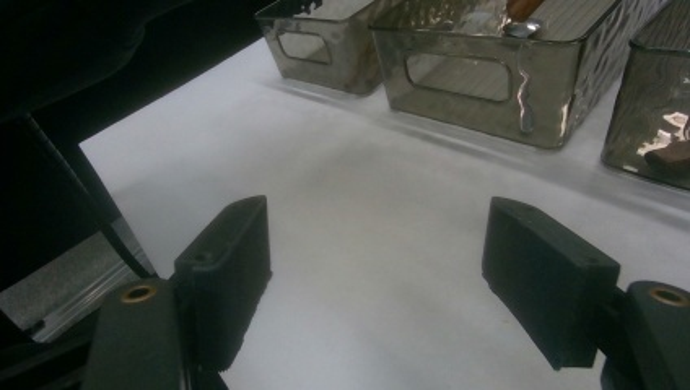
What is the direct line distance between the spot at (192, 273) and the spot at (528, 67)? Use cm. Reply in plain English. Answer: The distance from the spot at (192, 273) to the spot at (528, 67) is 21.3 centimetres.
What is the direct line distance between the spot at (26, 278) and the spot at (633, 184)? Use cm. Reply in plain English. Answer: The distance from the spot at (26, 278) to the spot at (633, 184) is 173.0 centimetres.
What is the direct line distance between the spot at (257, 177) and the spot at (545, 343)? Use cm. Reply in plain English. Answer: The distance from the spot at (257, 177) to the spot at (545, 343) is 26.3 centimetres.
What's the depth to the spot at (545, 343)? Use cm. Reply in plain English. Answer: The estimated depth of the spot at (545, 343) from the camera is 7.8 centimetres.
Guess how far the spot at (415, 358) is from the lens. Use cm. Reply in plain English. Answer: The z-distance from the camera to the spot at (415, 358) is 17.0 centimetres.
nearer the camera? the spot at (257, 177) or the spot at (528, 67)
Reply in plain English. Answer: Of the spot at (257, 177) and the spot at (528, 67), the shallower in depth is the spot at (528, 67).
